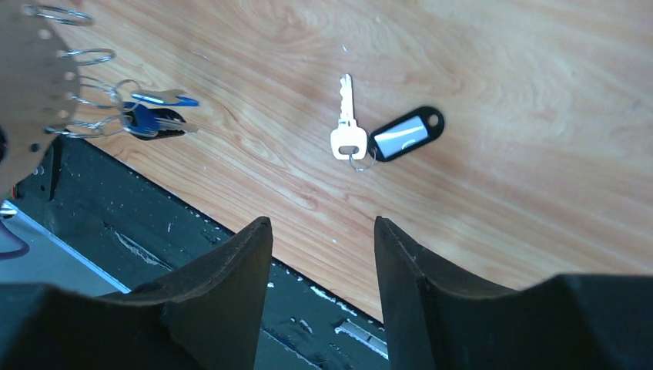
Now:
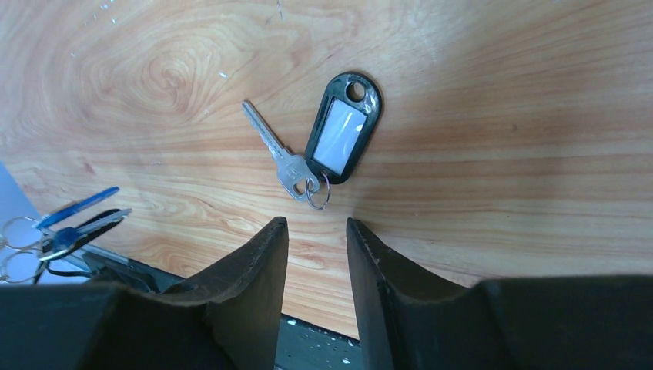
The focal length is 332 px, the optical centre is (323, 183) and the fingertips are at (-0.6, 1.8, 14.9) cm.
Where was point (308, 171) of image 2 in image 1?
[364, 144]
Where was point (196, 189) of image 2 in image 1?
[231, 99]
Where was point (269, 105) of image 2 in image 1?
[365, 89]
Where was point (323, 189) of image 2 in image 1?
[365, 160]
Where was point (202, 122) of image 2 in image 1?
[293, 61]
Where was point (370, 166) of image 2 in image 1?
[405, 162]
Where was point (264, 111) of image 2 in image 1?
[358, 90]
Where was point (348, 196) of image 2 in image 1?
[375, 172]
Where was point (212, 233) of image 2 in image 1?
[211, 140]
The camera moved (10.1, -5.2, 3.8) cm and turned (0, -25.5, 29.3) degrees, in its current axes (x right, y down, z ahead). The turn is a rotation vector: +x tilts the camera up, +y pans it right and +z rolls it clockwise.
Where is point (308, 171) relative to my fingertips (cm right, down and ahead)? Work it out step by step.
In image 1: (364, 144)
Lens distortion: small
With the camera's turn undone = (364, 144) rotated by (0, 25.5, -29.3) degrees = (496, 79)
Shift in x = 496 - 308 = 188 px
Pixels from centre = 496 - 323 = 173 px
Depth = (focal length * move right - pixels from centre * move ahead) / shift = (332 * 10.1 - 173 * 3.8) / 188 = (3353.2 - 657.4) / 188 = 2695.8 / 188 = 14.3 cm
Right of the camera = (x - centre x) * depth / focal length = (308 - 323) * 14.3 / 332 = -0.6 cm
Down from the camera = (y - centre y) * depth / focal length = (171 - 183) * 14.3 / 332 = -0.5 cm
From the fingertips = (right, down, depth) - fingertips = (-0.6, -0.5, 14.3) - (-0.6, 1.8, 14.9) = (0.0, -2.3, -0.6) cm
Between the fingers? no
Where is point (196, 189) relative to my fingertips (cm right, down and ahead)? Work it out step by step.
In image 1: (231, 99)
Lens distortion: small
With the camera's turn undone = (231, 99) rotated by (0, 25.5, -29.3) degrees = (347, 120)
Shift in x = 347 - 196 = 151 px
Pixels from centre = 347 - 323 = 24 px
Depth = (focal length * move right - pixels from centre * move ahead) / shift = (332 * 10.1 - 24 * 3.8) / 151 = (3353.2 - 91.2) / 151 = 3262 / 151 = 21.6 cm
Right of the camera = (x - centre x) * depth / focal length = (196 - 323) * 21.6 / 332 = -8.3 cm
Down from the camera = (y - centre y) * depth / focal length = (189 - 183) * 21.6 / 332 = 0.4 cm
From the fingertips = (right, down, depth) - fingertips = (-8.3, 0.4, 21.6) - (-0.6, 1.8, 14.9) = (-7.7, -1.4, 6.7) cm
Between the fingers? no
